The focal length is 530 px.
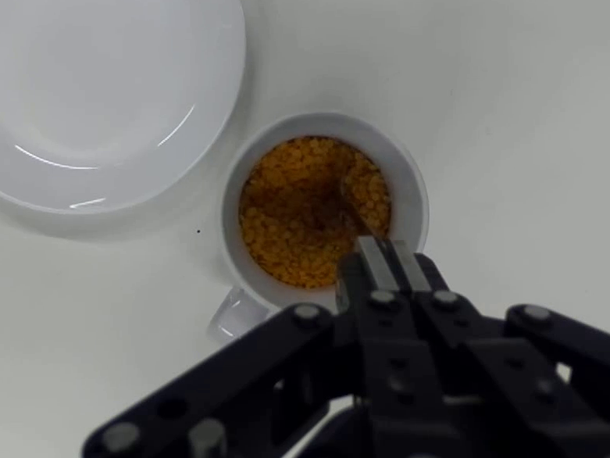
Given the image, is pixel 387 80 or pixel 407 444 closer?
pixel 407 444

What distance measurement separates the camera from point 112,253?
1.027ft

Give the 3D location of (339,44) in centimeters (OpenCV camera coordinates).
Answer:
(2.0, -10.9, 31.4)

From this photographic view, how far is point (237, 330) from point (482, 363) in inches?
9.16

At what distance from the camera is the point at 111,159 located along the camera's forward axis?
1.008 ft

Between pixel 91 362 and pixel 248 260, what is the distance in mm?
154

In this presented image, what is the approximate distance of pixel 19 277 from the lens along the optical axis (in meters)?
0.311

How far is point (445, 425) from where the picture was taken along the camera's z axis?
7.9 centimetres

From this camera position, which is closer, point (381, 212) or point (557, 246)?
point (381, 212)

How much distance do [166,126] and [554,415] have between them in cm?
26.8

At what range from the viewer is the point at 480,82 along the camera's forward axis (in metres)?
0.320

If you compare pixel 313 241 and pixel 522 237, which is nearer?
pixel 313 241

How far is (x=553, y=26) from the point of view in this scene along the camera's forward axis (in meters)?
0.321

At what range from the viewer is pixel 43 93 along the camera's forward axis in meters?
0.303

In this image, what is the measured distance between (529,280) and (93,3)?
0.305m

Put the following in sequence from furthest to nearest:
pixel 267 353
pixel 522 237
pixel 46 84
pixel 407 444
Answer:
pixel 522 237
pixel 46 84
pixel 267 353
pixel 407 444

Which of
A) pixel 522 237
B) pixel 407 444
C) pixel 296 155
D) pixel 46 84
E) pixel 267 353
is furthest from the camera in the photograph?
pixel 522 237

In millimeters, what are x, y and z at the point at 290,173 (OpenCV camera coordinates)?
(-6, -23, 219)

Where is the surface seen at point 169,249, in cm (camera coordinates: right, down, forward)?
(-8.1, 1.2, 31.5)

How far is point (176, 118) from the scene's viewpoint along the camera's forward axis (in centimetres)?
30.7

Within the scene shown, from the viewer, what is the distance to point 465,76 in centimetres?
31.9

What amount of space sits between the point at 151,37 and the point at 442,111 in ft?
0.580

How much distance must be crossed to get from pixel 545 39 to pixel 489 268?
14.0 centimetres
